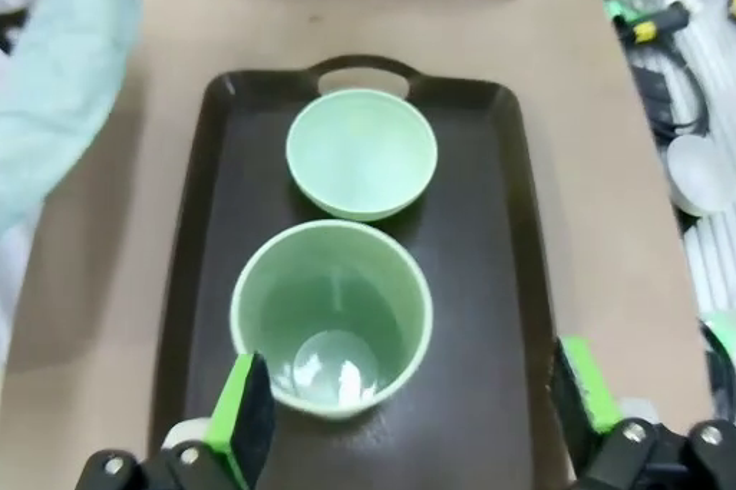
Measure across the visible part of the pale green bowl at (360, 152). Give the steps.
Real size ≈ 11.4 cm
Edges: (286, 155), (438, 155)
Apparent size = 438 - 286 = 152 px
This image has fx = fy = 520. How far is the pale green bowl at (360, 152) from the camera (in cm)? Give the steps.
Distance from the camera = focal length * real size / apparent size = 520 * 11.4 / 152 = 39.0 cm
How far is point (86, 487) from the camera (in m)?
0.076
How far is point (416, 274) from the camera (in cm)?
23.0
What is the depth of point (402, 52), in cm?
52.3
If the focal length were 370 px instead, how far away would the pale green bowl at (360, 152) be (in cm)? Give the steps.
Distance from the camera = focal length * real size / apparent size = 370 * 11.4 / 152 = 27.8 cm
